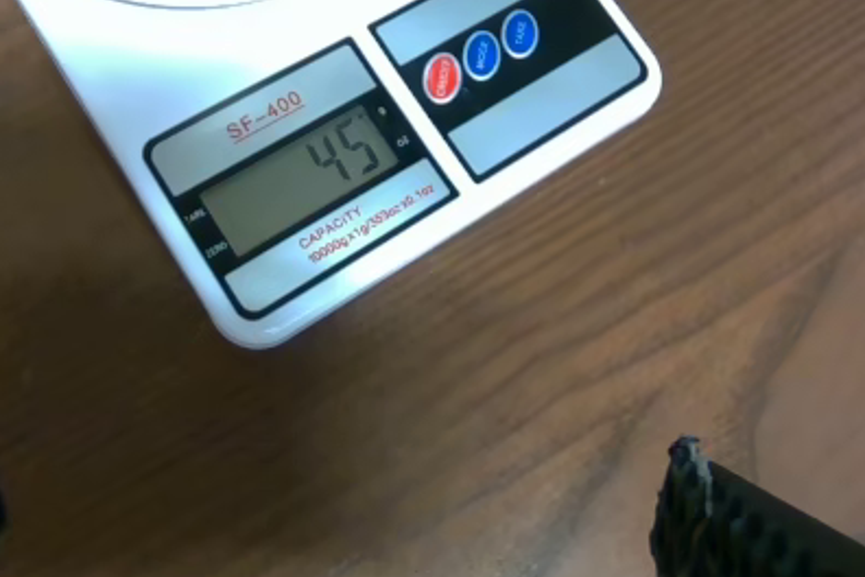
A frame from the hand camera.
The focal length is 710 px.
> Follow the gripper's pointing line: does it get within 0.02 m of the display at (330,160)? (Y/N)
Y.
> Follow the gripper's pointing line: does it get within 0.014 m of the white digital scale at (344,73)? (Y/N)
N.
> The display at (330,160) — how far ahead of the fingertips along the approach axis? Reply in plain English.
The remaining forward travel before the fingers are even with the display at (330,160) is 111 mm.
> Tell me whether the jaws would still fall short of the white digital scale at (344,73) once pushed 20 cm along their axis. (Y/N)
N.
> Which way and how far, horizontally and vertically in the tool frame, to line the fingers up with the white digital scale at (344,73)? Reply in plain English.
To center the white digital scale at (344,73) on the tool axis, the gripper moves 4 mm right and 29 mm up.
